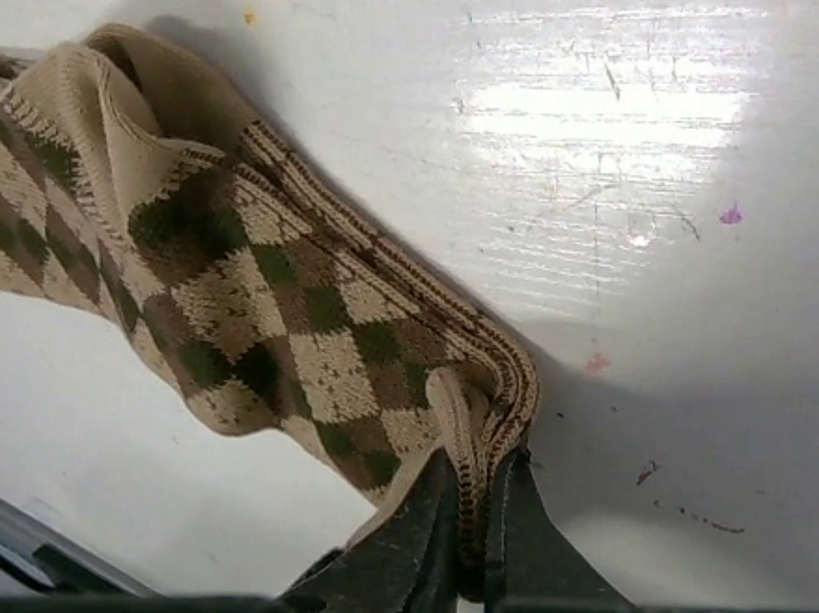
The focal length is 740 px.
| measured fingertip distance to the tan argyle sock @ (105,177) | 0.11 m |
